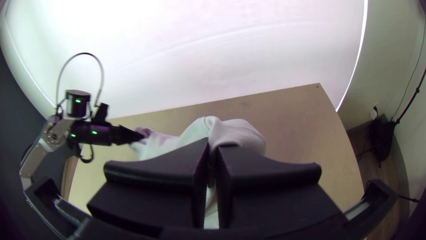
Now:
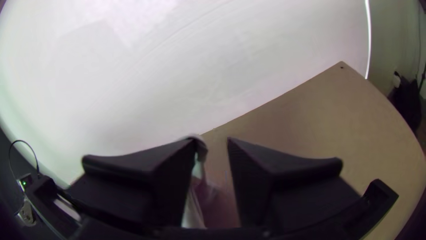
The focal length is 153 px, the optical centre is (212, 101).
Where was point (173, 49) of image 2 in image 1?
[235, 47]
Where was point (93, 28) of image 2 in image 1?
[191, 16]
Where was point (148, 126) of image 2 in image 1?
[197, 84]
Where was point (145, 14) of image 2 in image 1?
[228, 24]
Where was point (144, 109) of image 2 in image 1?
[201, 73]
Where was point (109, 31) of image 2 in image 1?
[202, 23]
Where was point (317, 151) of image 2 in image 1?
[290, 120]
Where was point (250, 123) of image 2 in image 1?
[260, 98]
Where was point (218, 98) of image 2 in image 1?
[246, 79]
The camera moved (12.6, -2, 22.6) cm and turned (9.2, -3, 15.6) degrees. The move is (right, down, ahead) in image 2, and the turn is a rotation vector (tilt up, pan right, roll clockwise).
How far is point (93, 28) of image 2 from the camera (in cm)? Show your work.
Same point in image 1: (191, 16)
Lens distortion: too large to triangulate
Depth ~ 19.4 cm
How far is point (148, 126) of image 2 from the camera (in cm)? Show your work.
Same point in image 1: (197, 84)
Lens distortion: too large to triangulate
Depth ~ 34.0 cm
